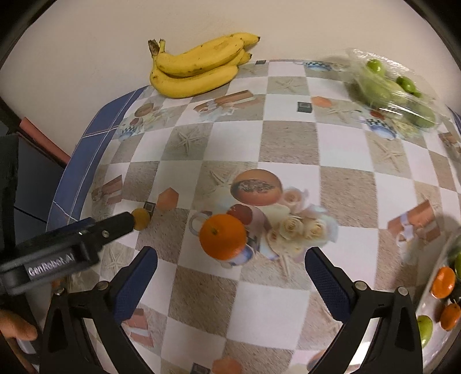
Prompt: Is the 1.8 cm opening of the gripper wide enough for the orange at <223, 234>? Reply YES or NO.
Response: NO.

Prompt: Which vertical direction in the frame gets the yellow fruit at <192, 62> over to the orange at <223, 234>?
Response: Down.

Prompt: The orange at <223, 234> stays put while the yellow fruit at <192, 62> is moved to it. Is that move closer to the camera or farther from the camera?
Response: Closer.

